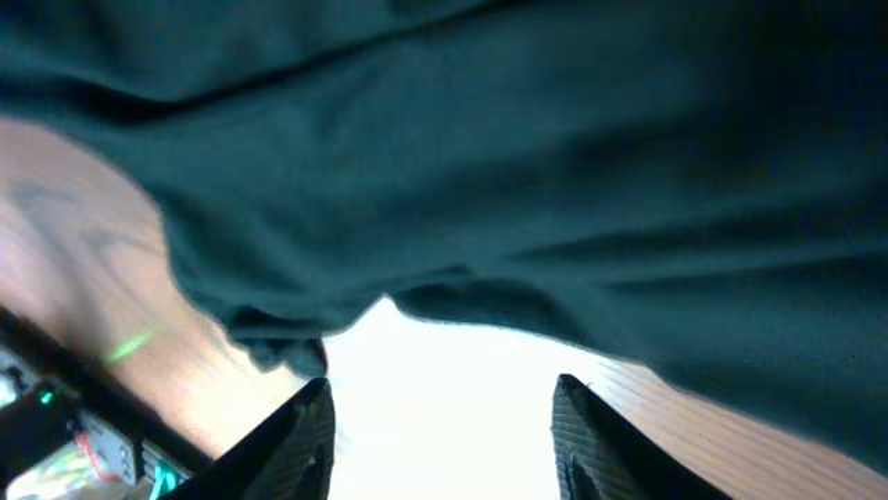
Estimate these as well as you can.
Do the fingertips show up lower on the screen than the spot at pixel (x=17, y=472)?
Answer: no
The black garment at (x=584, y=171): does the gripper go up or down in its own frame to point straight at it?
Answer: up
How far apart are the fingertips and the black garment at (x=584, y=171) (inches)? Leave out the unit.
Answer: 3.6
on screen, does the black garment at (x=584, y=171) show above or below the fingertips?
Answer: above
